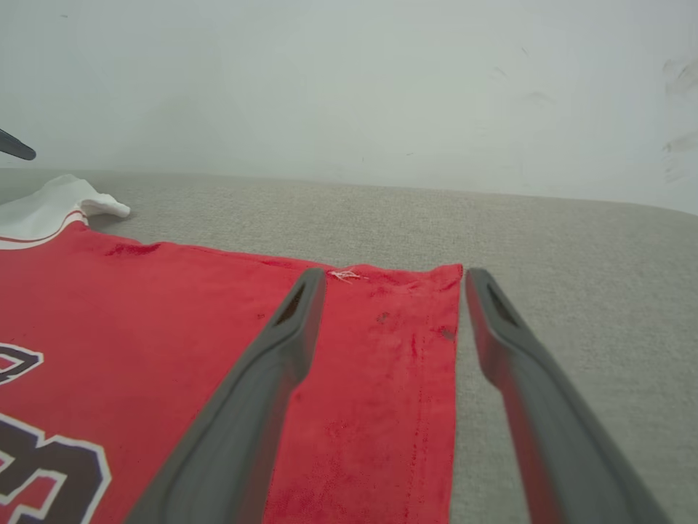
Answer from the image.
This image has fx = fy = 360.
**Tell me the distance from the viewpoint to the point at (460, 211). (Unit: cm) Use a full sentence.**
The distance between the lens and the point at (460, 211) is 32.4 cm.

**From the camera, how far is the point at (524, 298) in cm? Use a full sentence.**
The estimated depth of the point at (524, 298) from the camera is 22.1 cm.

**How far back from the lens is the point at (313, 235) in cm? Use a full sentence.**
In camera coordinates, the point at (313, 235) has a depth of 29.2 cm.

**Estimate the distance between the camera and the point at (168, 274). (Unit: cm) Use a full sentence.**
The z-distance from the camera to the point at (168, 274) is 25.8 cm.

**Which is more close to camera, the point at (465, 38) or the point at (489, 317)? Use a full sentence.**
The point at (465, 38) and the point at (489, 317) differ in depth, and the closer of them is the point at (489, 317).

